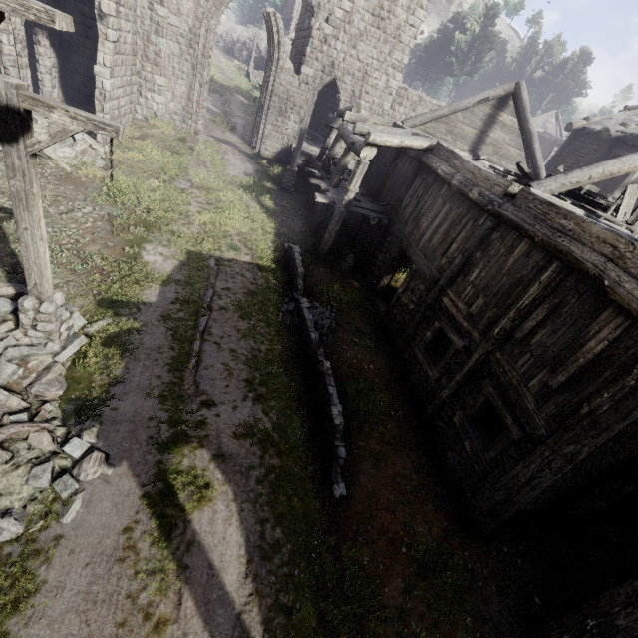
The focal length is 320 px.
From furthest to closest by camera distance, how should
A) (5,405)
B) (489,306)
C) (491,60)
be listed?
(491,60) > (489,306) > (5,405)

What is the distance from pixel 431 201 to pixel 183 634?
1179 centimetres

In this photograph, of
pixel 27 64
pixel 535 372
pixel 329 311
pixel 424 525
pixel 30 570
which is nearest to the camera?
pixel 30 570

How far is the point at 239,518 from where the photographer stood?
18.1 ft

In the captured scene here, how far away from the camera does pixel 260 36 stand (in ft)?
152

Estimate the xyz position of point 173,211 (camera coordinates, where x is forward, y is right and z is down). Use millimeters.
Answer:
(12148, -5524, -4081)

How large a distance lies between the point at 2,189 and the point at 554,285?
15304 millimetres

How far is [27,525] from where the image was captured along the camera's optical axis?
15.1 ft

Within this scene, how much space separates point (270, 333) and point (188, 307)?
237 centimetres

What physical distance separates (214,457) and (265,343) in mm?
3402

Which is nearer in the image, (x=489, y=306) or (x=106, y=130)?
(x=106, y=130)

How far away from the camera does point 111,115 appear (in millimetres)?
14234

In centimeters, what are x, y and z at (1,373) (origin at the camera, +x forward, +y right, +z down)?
(565, -563, 96)

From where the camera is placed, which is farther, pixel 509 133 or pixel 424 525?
pixel 509 133

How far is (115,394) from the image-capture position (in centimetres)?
635

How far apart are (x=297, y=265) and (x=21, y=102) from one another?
7.62 metres

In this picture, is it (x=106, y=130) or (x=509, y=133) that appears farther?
(x=509, y=133)

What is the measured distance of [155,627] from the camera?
4266 mm

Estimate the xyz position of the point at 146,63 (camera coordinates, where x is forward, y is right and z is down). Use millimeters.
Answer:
(16672, -9039, -13364)

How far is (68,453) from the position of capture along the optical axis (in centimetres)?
525

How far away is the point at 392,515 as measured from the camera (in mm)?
6637

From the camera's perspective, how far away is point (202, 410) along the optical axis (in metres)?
6.80

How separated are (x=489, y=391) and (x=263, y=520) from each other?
5.36 metres
